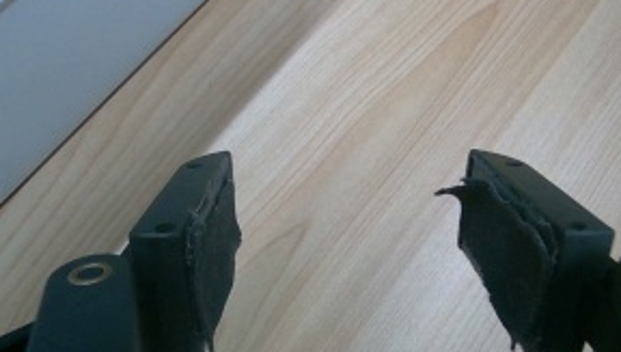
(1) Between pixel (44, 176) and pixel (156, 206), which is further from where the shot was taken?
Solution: pixel (44, 176)
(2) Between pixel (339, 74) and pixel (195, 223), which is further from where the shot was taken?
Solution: pixel (339, 74)
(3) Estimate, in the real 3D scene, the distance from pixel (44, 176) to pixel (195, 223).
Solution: 131 mm
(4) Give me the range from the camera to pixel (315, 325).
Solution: 173 mm
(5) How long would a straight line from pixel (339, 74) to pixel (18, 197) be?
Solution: 137 mm
